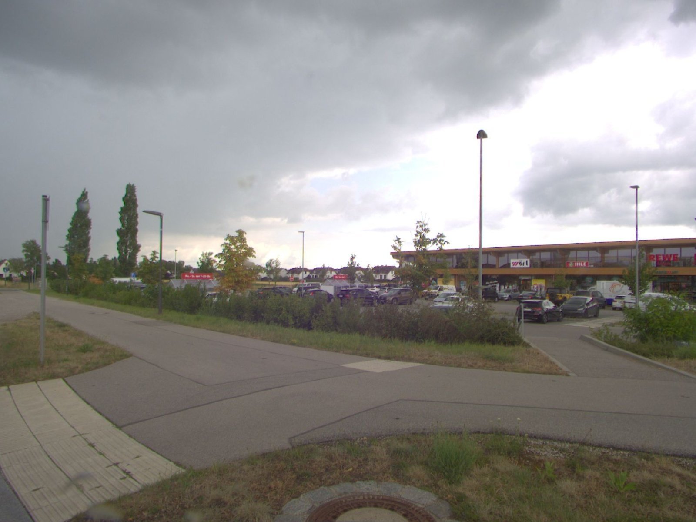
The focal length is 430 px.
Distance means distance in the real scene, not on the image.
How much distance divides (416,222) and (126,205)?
233 ft

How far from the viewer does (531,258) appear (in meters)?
73.5

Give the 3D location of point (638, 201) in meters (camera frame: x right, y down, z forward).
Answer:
(18.16, -3.60, 26.75)

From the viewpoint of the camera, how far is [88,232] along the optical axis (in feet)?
228

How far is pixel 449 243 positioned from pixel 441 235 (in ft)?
1.33

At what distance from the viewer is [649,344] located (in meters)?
10.5

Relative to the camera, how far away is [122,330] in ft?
38.1

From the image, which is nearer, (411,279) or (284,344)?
(284,344)

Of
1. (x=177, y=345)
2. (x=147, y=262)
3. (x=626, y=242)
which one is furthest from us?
(x=626, y=242)

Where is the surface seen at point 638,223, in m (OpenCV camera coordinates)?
(18.13, -2.22, 26.71)

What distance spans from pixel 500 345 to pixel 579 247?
64540 mm

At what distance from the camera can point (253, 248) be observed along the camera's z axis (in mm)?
25497

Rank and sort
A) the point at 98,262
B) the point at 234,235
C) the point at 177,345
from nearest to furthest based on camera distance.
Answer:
the point at 177,345 < the point at 234,235 < the point at 98,262

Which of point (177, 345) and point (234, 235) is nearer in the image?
point (177, 345)

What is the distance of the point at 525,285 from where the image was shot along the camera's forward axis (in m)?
74.1

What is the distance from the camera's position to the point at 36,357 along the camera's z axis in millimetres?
6827

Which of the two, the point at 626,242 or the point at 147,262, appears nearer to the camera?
the point at 147,262

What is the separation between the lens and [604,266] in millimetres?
64988

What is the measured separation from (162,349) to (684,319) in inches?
522

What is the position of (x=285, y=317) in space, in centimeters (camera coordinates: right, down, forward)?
(-223, 194, 1509)

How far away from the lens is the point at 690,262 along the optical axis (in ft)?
185

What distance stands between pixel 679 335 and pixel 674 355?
3236mm

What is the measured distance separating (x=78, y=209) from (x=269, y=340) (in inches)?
2913
